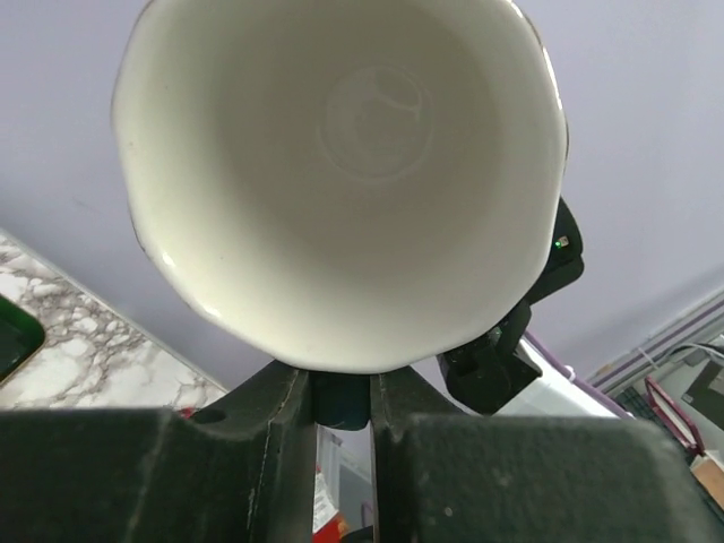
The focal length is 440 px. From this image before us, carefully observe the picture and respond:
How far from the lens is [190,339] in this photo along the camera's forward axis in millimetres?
713

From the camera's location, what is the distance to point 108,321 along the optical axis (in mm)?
604

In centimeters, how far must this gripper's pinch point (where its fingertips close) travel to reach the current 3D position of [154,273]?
59.7

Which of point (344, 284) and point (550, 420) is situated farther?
point (344, 284)

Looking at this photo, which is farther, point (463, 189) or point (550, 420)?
point (463, 189)

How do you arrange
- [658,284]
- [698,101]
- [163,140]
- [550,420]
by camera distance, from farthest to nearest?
[658,284] → [698,101] → [163,140] → [550,420]

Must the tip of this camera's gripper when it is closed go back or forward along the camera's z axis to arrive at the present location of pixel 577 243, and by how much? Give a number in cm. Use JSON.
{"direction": "forward", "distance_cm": 13.7}

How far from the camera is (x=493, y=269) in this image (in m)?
0.100

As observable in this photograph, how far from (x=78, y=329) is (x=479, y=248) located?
0.605 metres

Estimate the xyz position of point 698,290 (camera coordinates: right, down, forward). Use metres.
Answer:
(0.529, 0.021, 0.695)

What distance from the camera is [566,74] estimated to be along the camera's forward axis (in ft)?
1.784

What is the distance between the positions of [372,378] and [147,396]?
570 millimetres

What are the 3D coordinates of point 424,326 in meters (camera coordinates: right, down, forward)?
(0.014, 0.011, 0.102)

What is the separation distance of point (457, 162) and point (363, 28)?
39 mm

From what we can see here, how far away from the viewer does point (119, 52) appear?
0.531 metres

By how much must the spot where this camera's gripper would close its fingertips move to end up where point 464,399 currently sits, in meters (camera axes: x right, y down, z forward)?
(0.079, 0.071, 0.174)

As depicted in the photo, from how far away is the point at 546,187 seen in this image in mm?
92

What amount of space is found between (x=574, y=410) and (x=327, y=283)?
320 mm

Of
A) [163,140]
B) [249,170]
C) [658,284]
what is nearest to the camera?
[163,140]

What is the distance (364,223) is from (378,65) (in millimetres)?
41

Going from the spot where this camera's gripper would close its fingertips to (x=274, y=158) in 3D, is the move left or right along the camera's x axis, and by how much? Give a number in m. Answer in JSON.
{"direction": "left", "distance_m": 0.018}

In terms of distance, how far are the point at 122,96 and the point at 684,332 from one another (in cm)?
83.6

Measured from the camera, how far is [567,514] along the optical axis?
30 millimetres

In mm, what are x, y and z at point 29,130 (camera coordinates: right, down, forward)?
(-432, -189, 565)

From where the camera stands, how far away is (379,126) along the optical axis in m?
0.121

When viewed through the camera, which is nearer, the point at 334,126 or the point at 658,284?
the point at 334,126

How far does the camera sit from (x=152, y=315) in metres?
0.690
